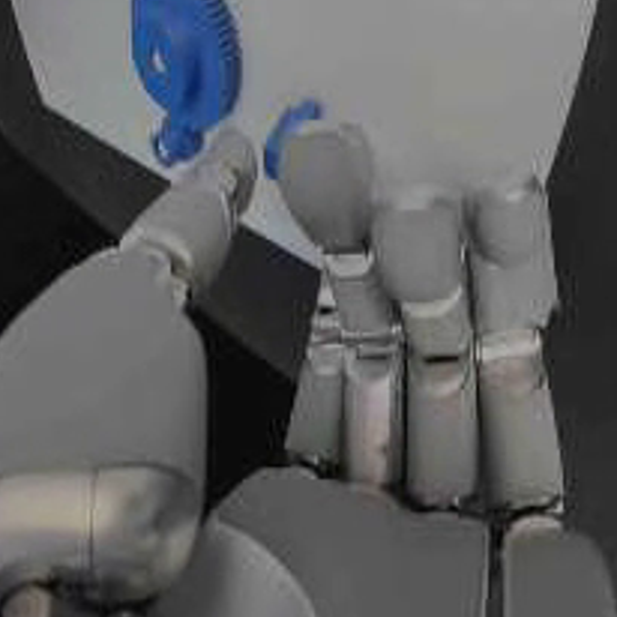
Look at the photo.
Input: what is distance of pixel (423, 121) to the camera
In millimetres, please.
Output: 119 mm
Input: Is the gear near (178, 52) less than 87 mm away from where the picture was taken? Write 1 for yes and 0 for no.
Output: 0
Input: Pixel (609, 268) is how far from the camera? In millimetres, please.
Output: 113 mm
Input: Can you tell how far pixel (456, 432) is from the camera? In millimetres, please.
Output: 91 mm
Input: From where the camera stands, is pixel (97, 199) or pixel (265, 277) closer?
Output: Pixel (265, 277)
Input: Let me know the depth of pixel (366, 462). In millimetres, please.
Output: 101 mm
